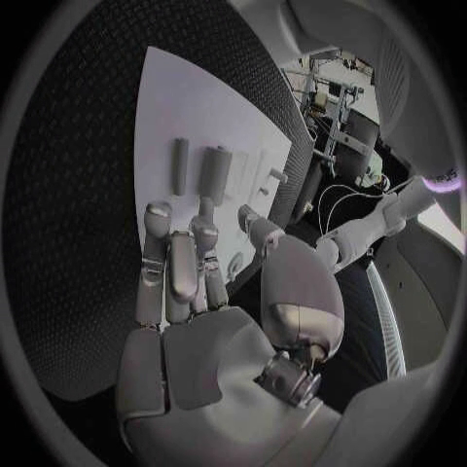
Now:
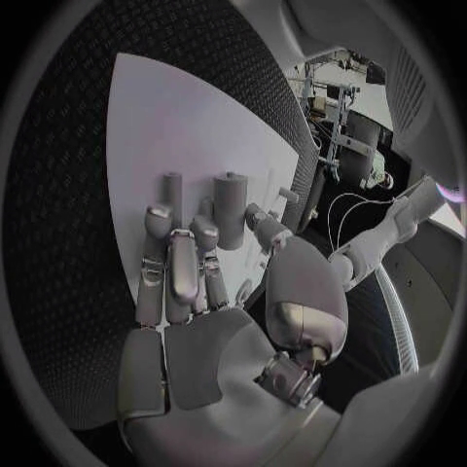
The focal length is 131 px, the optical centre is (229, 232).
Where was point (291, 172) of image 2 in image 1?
[283, 157]
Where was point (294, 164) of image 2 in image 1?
[287, 150]
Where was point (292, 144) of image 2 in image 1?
[286, 132]
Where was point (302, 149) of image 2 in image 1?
[295, 138]
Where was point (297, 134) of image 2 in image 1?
[290, 123]
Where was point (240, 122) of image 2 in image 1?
[238, 108]
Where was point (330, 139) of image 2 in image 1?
[328, 134]
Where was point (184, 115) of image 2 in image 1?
[195, 100]
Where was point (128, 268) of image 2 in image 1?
[142, 214]
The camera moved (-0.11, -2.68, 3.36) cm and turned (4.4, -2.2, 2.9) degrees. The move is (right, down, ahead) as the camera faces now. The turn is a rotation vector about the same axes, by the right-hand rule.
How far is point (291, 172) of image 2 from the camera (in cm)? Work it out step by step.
Same point in image 1: (283, 157)
Lens distortion: too large to triangulate
Depth ≈ 30.3 cm
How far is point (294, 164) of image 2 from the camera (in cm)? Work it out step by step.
Same point in image 1: (287, 150)
Lens distortion: too large to triangulate
Depth ≈ 30.3 cm
